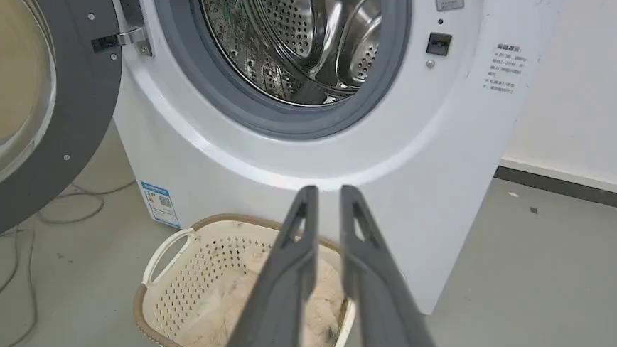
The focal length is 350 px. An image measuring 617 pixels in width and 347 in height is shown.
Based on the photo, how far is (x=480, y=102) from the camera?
364mm

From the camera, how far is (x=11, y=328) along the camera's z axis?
61.7 centimetres

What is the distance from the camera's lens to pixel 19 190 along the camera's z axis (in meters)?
0.453

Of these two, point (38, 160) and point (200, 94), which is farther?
point (200, 94)

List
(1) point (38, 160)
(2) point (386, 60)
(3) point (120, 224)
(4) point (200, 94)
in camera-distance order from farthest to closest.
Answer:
(3) point (120, 224), (4) point (200, 94), (1) point (38, 160), (2) point (386, 60)

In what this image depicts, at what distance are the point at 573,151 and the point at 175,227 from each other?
3.154 ft

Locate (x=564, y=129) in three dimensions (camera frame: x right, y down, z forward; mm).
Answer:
(618, -106, 806)

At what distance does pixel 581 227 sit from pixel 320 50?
2.524ft

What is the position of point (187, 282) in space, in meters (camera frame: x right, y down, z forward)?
(-0.206, 0.187, 0.598)

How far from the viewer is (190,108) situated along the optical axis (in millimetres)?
565

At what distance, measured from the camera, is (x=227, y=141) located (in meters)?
0.575

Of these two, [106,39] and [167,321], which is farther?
[167,321]

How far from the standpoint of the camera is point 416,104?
41.5cm

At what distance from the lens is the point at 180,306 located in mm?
585

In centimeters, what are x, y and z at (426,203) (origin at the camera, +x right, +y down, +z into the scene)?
(16.1, 4.2, 46.8)

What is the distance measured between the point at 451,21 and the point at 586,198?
0.827 meters

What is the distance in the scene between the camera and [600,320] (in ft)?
2.053

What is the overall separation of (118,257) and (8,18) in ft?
1.738

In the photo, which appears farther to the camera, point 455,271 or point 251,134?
point 455,271

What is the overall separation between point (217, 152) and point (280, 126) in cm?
13.7

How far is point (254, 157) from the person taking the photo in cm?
57.0

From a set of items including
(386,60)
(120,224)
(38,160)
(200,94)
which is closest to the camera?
(386,60)

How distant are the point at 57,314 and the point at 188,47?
0.545 metres
